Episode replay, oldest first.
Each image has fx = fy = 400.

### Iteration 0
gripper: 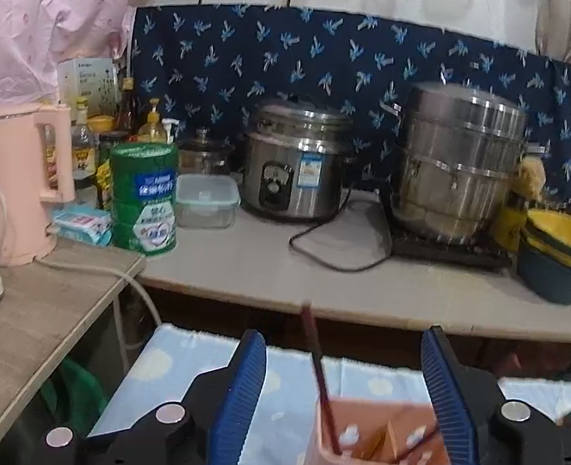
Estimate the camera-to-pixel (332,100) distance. 105.1 cm
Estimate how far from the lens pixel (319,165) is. 84.6 cm
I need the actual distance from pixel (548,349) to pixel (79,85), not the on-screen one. 132.8 cm
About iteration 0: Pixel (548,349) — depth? 72.8 cm
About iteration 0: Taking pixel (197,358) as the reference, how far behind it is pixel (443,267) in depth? 29.7 cm

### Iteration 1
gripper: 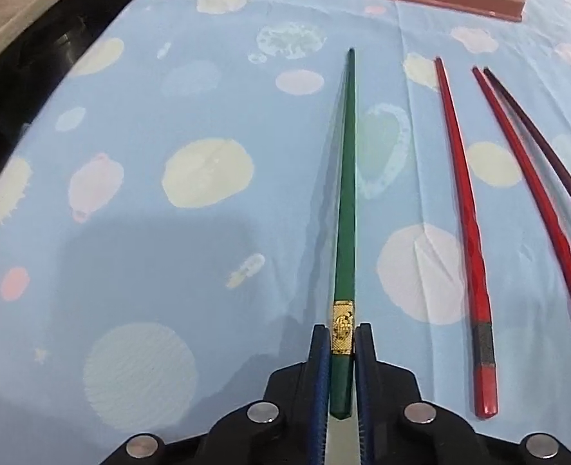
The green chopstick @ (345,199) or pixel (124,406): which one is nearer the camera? pixel (124,406)
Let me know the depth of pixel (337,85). 23.2 cm
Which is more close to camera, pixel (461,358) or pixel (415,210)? pixel (461,358)

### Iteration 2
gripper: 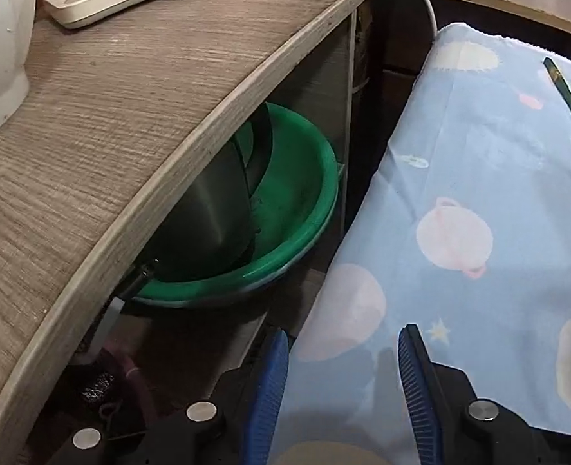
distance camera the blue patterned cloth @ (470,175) 18.4 cm

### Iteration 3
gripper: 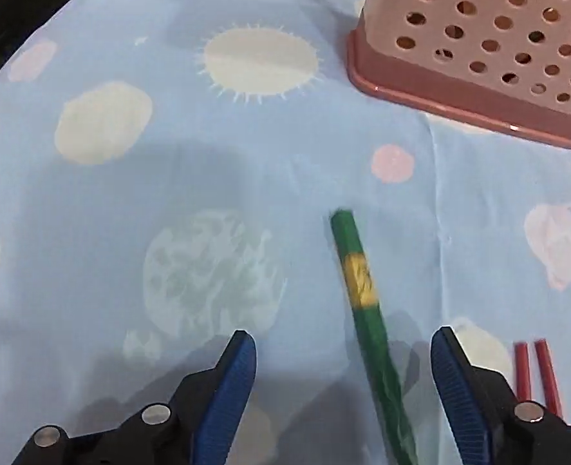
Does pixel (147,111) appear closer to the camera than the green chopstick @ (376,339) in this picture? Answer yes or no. no
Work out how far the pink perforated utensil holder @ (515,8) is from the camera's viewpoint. 13.0 cm
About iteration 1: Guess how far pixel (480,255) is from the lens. 16.1 cm
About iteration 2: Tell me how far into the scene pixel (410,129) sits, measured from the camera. 22.2 cm
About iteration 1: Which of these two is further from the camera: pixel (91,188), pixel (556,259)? pixel (91,188)
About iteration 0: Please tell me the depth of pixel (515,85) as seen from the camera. 94.5 cm
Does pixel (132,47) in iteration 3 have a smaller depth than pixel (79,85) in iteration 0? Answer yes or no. yes
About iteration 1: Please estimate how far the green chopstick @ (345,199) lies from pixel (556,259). 10.9 cm
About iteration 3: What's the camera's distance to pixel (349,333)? 12.7 cm
